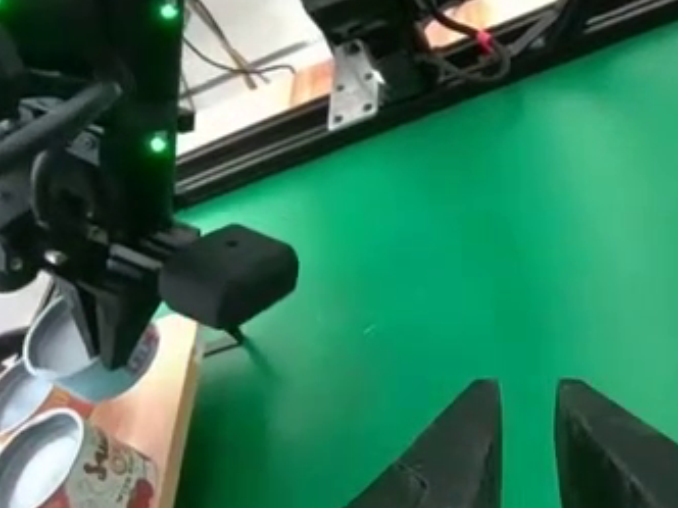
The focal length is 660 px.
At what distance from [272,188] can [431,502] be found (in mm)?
580

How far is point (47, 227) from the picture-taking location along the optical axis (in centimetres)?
28.1

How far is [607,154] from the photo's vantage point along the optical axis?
1.495 feet

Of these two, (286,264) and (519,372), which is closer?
(286,264)

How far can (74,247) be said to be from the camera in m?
0.296

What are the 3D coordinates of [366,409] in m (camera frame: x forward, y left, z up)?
(0.413, -0.018, -0.097)

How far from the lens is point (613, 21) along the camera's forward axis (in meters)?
0.530

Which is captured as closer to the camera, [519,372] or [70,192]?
[70,192]

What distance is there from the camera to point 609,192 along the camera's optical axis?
43.0 centimetres

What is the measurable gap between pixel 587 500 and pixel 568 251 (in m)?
0.357

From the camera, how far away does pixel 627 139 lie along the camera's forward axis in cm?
45.5

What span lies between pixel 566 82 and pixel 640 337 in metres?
0.265

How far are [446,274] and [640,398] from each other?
0.168 m

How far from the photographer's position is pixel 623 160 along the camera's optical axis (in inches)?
17.45

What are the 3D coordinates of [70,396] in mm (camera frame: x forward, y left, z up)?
(455, 167, -92)

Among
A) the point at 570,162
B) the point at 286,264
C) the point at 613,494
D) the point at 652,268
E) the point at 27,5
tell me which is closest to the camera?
the point at 613,494

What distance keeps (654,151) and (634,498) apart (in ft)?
1.408

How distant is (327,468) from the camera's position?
1.307ft

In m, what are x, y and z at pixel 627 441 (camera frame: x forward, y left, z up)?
(0.074, -0.035, -0.023)

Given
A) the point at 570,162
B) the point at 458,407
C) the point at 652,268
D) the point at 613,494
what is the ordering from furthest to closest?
the point at 570,162 > the point at 652,268 > the point at 458,407 > the point at 613,494

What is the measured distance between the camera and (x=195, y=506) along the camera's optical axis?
43.1 cm

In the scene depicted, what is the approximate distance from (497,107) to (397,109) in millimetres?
93

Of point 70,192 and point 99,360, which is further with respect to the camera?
point 99,360
